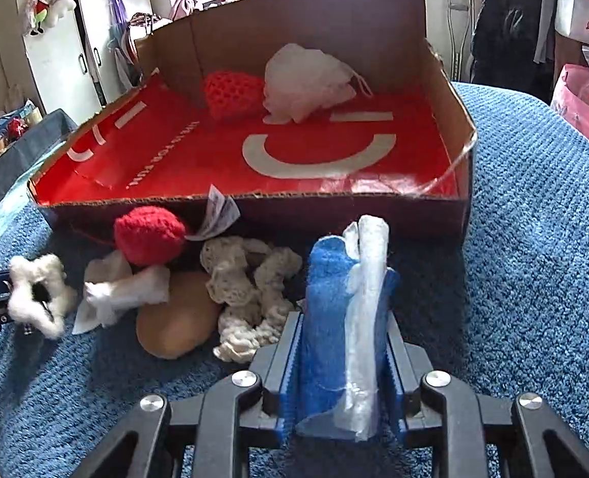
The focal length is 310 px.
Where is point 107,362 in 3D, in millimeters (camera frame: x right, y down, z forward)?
(-109, 68, 145)

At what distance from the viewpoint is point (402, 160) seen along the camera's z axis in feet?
0.73

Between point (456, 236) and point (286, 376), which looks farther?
point (456, 236)

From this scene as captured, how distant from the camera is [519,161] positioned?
209mm

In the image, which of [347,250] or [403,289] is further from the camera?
[403,289]

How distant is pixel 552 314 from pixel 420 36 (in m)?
0.30

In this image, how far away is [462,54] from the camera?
136.2cm

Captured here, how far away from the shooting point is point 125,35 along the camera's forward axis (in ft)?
4.37

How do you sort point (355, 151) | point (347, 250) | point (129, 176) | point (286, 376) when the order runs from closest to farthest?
point (286, 376) < point (347, 250) < point (355, 151) < point (129, 176)

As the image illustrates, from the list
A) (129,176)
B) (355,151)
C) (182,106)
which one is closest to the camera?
(355,151)

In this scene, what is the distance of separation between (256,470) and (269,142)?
0.832 feet

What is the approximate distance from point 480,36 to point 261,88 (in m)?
0.99

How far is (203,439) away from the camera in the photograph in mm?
57

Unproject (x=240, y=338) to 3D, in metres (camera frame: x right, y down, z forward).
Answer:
(-0.024, 0.042, 0.127)

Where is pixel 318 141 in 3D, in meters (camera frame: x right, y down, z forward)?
(0.020, -0.086, 0.267)

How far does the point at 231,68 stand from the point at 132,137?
15.3cm

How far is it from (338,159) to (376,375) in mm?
187

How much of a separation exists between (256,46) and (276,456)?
1.301ft

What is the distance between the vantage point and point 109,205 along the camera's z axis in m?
0.18

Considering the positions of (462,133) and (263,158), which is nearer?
(462,133)

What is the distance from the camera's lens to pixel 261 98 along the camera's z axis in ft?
1.05

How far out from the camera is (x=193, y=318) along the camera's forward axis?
0.14m

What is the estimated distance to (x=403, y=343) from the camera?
0.09 meters
